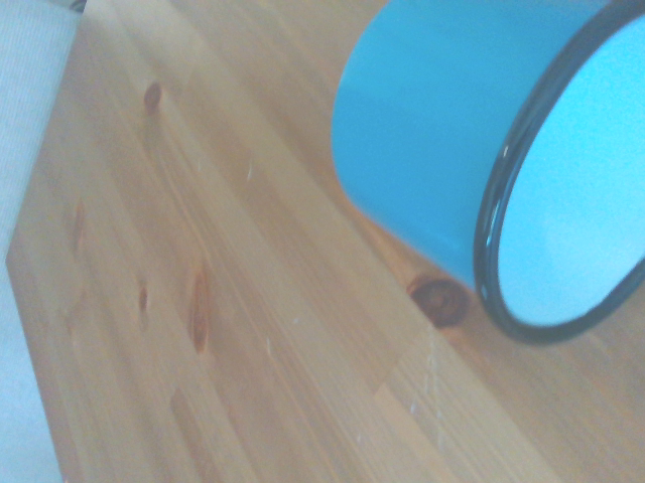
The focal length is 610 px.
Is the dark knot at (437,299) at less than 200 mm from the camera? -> No
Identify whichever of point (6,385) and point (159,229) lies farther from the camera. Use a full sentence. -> Between point (159,229) and point (6,385), the one that lies farther from the camera is point (6,385).
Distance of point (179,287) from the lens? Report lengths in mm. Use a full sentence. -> From the lens, point (179,287) is about 405 mm away.
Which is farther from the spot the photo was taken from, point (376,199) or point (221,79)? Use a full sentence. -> As for point (376,199) and point (221,79), the farther away is point (221,79).
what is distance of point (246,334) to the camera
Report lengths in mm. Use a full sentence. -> Point (246,334) appears at a camera distance of 347 mm.
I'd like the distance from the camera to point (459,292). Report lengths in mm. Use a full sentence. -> The camera's distance to point (459,292) comes out to 246 mm.
